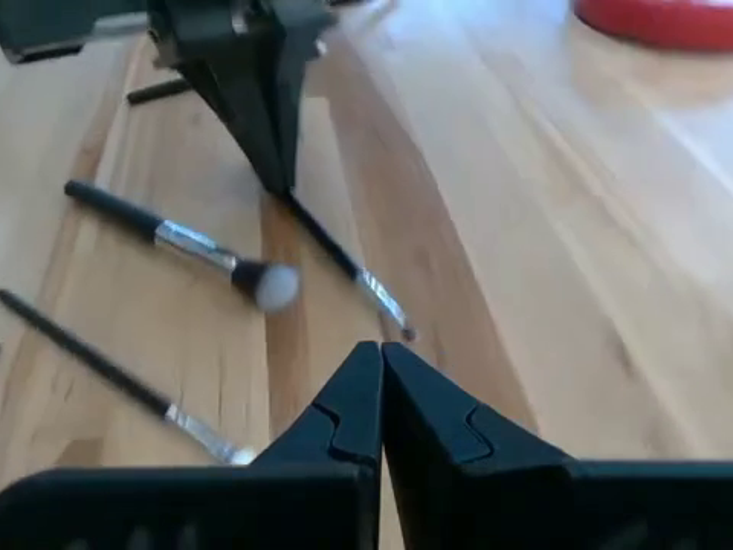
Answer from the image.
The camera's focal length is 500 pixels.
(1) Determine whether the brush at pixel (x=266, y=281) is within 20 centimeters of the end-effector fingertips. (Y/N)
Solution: Y.
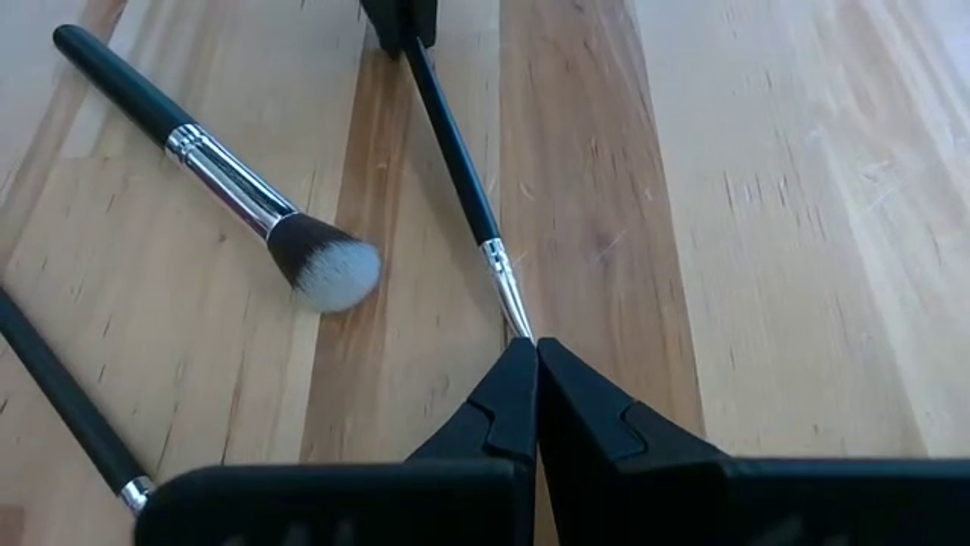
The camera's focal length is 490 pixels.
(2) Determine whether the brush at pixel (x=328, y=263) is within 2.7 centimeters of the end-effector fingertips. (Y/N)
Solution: N.
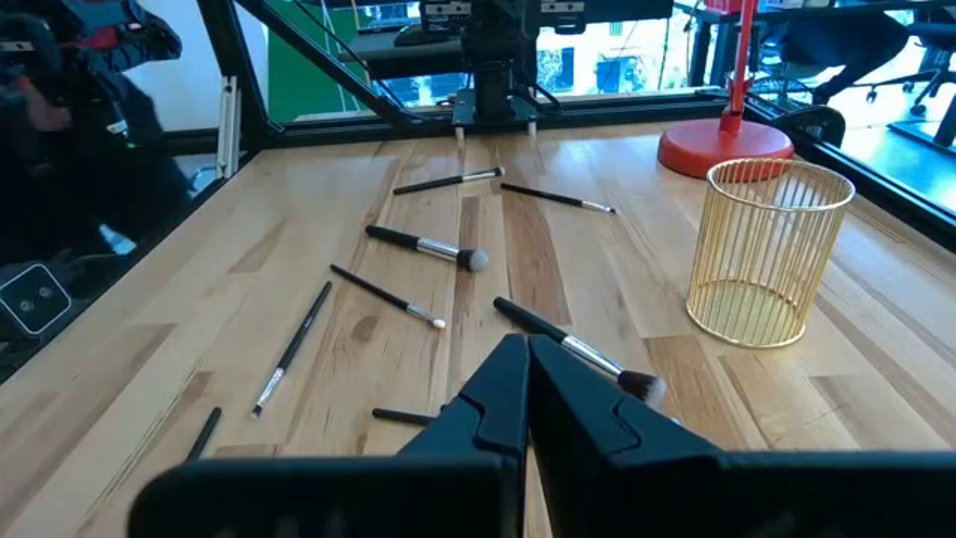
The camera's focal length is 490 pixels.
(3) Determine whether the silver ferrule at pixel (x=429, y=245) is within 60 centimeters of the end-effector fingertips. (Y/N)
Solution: Y.
